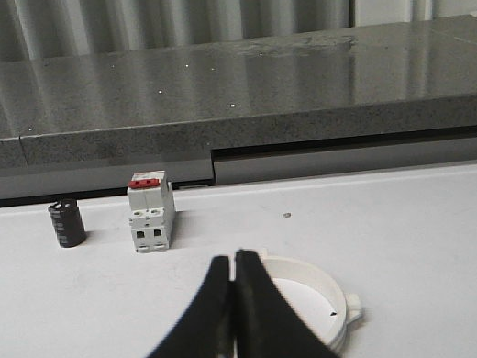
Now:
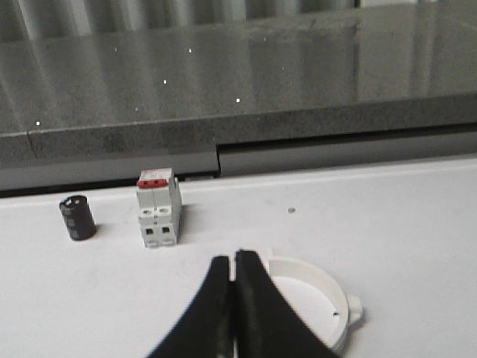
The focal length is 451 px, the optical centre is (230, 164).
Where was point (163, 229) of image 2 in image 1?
[155, 232]
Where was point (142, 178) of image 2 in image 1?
[134, 179]
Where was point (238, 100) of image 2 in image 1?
[232, 105]
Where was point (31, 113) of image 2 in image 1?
[25, 120]
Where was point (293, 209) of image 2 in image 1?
[289, 214]
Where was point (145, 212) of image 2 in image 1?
[136, 214]
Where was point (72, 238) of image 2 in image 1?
[61, 244]
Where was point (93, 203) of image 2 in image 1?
[83, 210]
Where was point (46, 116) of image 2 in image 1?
[39, 122]
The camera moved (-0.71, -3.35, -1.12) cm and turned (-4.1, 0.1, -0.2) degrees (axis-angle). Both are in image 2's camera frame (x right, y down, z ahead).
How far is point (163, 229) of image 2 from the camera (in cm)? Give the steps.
Same point in image 1: (155, 232)
Lens distortion: small
Corrected for the turn = (155, 232) rotated by (4.1, -0.1, 0.2) degrees = (155, 199)
Parallax in y = 199 − 229 = -30 px
Pixels from centre = 199 − 164 = 35 px
Depth = (focal length × move down − pixels from centre × move ahead) / parallax = (451 × (-3.35) − 35 × (-1.12)) / (-30) = (-1510.85 − (-39.2)) / (-30) = -1471.65 / (-30) = 49.1 cm
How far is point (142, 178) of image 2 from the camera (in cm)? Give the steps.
Same point in image 1: (134, 179)
Lens distortion: small
Corrected for the turn = (134, 179) rotated by (4.1, -0.1, 0.2) degrees = (133, 146)
Parallax in y = 146 − 178 = -32 px
Pixels from centre = 146 − 164 = -18 px
Depth = (focal length × move down − pixels from centre × move ahead) / parallax = (451 × (-3.35) − (-18) × (-1.12)) / (-32) = (-1510.85 − 20.16) / (-32) = -1531.01 / (-32) = 47.8 cm
